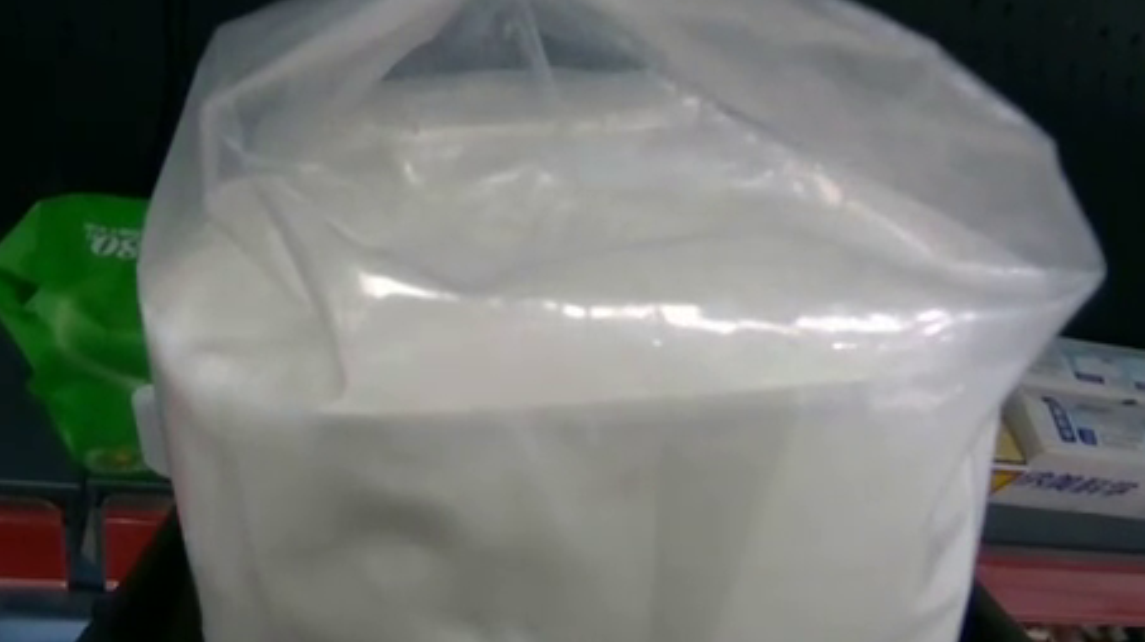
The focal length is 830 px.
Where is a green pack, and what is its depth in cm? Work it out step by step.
Position in the image: (51, 281)
Endpoints: (51, 198), (54, 423)
Span in the image = sqrt((54 - 51)**2 + (423 - 198)**2) = 225 px
True span ~ 7.7 cm
Depth = focal length * true span / span in the image = 830 * 7.7 / 225 = 28.4 cm
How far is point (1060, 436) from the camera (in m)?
0.402
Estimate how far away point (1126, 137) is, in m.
0.572
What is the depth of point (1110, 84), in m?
0.542
